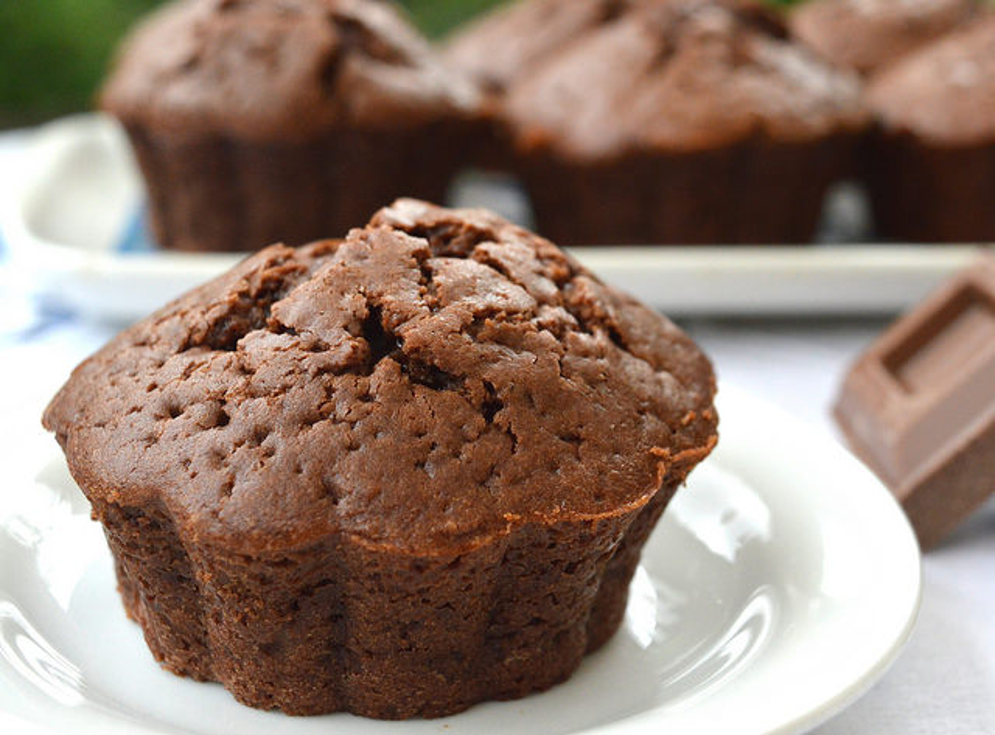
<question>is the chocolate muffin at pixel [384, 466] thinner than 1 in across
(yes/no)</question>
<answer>no</answer>
